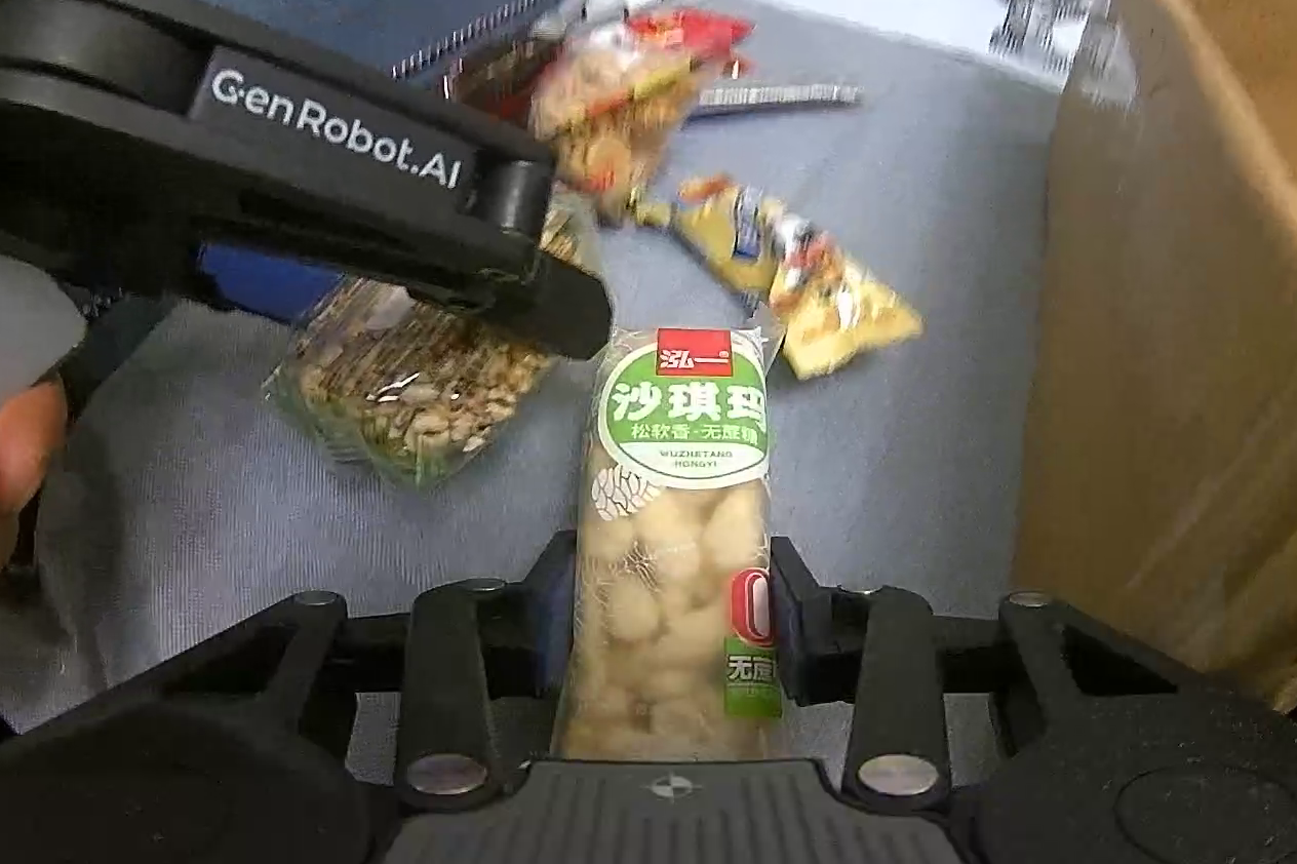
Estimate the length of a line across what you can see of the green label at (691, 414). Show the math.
Real span: about 3.3 cm
Edges: (596, 421), (766, 409)
Span in the image = sqrt((766 - 596)^2 + (421 - 409)^2) = 170 px
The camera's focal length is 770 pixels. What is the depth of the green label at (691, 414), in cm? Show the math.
Depth = focal length * real span / span in the image = 770 * 3.3 / 170 = 14.9 cm
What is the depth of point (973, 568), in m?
0.19
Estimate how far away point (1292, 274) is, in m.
0.08
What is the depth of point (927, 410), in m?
0.23
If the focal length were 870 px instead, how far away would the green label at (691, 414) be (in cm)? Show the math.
Depth = focal length * real span / span in the image = 870 * 3.3 / 170 = 16.9 cm
